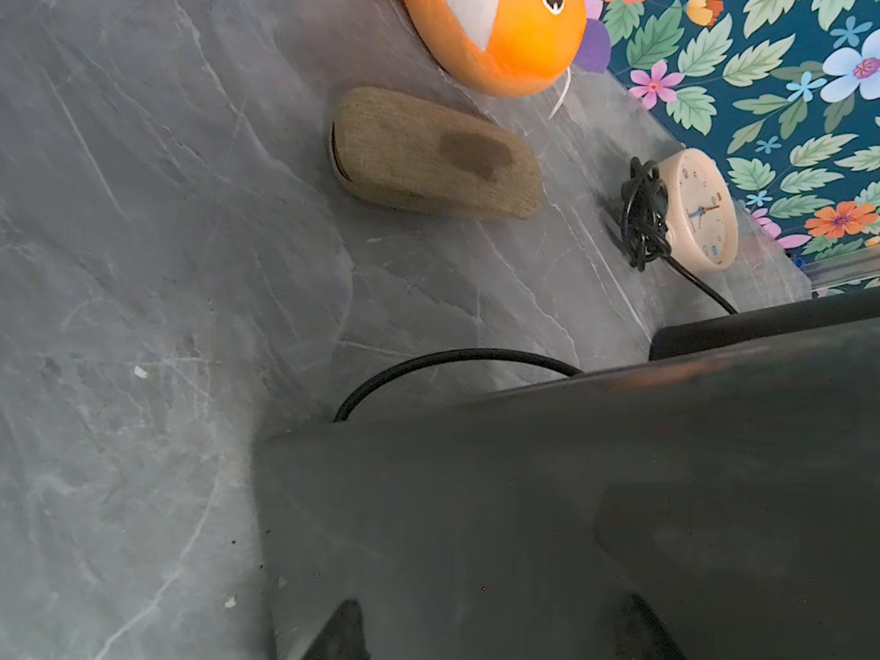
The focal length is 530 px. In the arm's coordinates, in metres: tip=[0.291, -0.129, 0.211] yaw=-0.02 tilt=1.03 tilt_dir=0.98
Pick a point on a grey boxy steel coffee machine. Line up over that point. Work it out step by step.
Grey boxy steel coffee machine: at (712, 520)
Going straight down, the gripper lands at: (198, 563)
Error right in the image ≈ 0.014 m
Error up in the image ≈ 0.015 m
Image right, in the arm's axes = (cos(yaw), sin(yaw)) = (cos(-0.02), sin(-0.02)) = (1.000, -0.020)
Image up, in the arm's axes = (-sin(yaw), cos(yaw)) = (0.020, 1.000)
Move = error right × image right + error up × image up = 0.014 × (1.000, -0.020) + 0.015 × (0.020, 1.000) = (0.014, 0.015) m
New position = tip + move = (0.291, -0.129) + (0.014, 0.015) = (0.305, -0.114) m
Length of the move = √(0.014² + 0.015²) = 0.021 m
Lined up already (within 0.02 m)? 0.021 ≥ 0.02, so no
